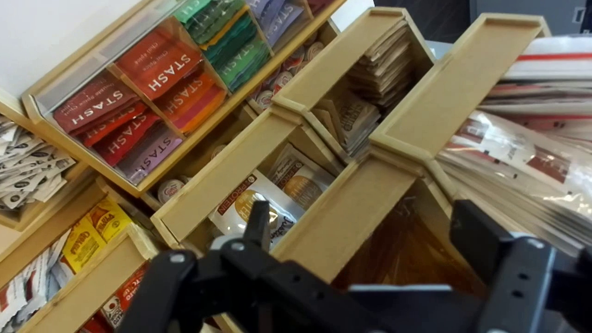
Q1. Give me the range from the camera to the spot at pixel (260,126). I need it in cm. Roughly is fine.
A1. The camera is 34 cm from the spot at pixel (260,126).

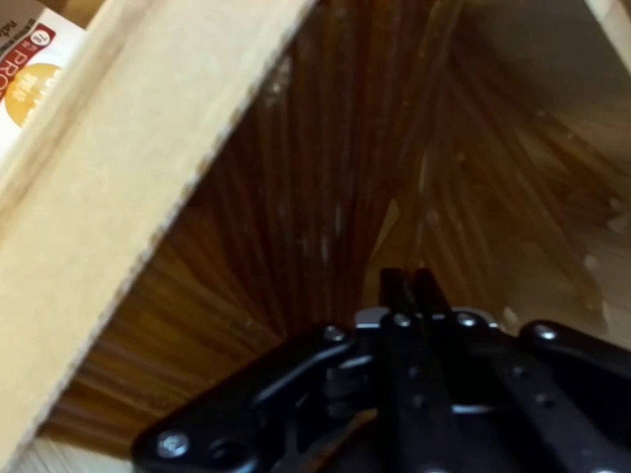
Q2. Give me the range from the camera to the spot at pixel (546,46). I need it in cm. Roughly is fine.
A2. The camera is 12 cm from the spot at pixel (546,46).

